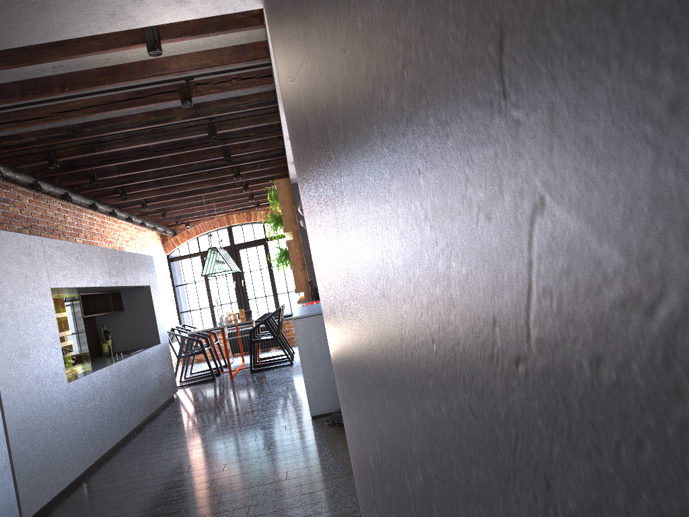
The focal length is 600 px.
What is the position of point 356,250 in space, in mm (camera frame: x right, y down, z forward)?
(10, -11, 519)

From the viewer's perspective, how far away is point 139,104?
14.4ft

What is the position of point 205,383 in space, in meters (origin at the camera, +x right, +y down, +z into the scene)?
(-1.90, 1.66, 8.17)

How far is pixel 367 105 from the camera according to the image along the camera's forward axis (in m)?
0.31

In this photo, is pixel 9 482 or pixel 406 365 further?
pixel 9 482

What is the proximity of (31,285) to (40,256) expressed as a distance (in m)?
0.30

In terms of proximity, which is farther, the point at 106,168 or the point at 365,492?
the point at 106,168

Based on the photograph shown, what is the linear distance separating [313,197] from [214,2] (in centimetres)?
186

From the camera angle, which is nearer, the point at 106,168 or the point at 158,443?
the point at 158,443

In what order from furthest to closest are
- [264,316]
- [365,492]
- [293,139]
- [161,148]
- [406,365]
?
[264,316] → [161,148] → [293,139] → [365,492] → [406,365]

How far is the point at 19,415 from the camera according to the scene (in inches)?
143

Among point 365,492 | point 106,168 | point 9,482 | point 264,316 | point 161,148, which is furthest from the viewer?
point 264,316

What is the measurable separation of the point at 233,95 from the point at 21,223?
252 centimetres

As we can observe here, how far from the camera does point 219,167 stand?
699cm

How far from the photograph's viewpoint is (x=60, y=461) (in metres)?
4.06

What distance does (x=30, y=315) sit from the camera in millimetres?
4025

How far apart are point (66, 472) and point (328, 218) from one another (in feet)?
13.3

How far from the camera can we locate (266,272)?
4815 centimetres

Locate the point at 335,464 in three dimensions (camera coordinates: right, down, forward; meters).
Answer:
(-0.05, 1.21, 3.56)

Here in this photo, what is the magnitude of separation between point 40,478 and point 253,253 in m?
44.7

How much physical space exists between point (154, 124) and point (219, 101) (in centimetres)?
56

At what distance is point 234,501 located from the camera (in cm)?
327

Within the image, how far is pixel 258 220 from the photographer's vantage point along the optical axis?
36.4 ft
